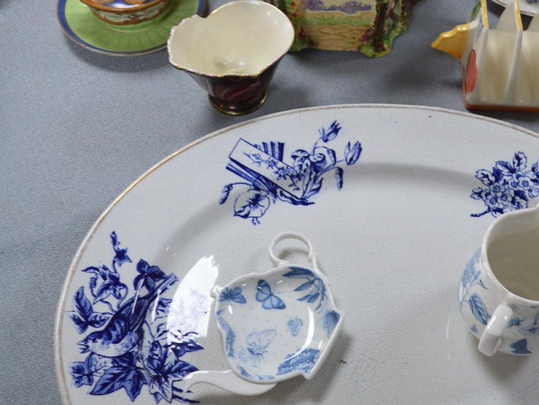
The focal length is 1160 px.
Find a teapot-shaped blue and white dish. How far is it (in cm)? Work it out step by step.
Pixel: (273, 325)
Edges: (226, 390), (315, 254)
Size in pixels = sqrt((315 - 226)**2 + (390 - 254)**2) = 163 px
Physical size ~ 11.4 cm
Depth = focal length * physical size / size in pixels = 1160 * 11.4 / 163 = 81.1 cm
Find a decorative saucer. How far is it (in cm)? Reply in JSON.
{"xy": [532, 1], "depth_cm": 104.2}
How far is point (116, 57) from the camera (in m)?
1.009
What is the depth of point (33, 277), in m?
0.871
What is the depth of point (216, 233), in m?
0.850
